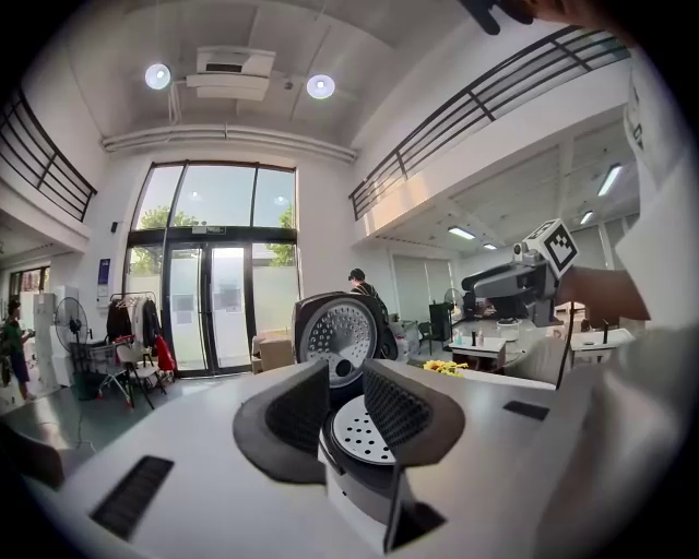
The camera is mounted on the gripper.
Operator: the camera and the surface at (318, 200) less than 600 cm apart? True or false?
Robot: True.
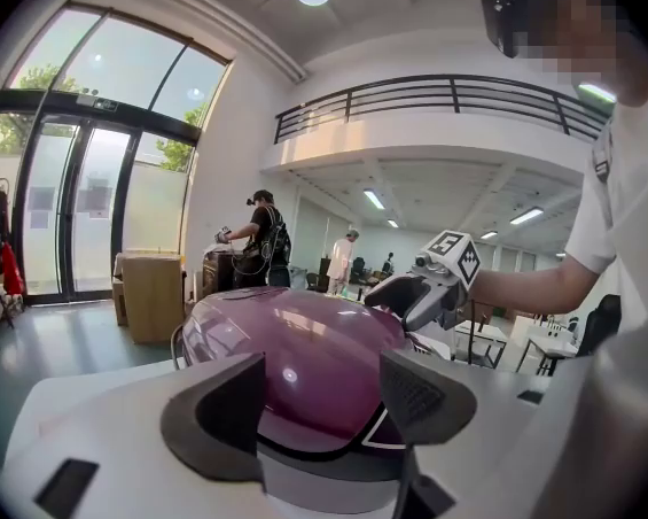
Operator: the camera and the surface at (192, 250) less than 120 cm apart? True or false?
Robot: False.
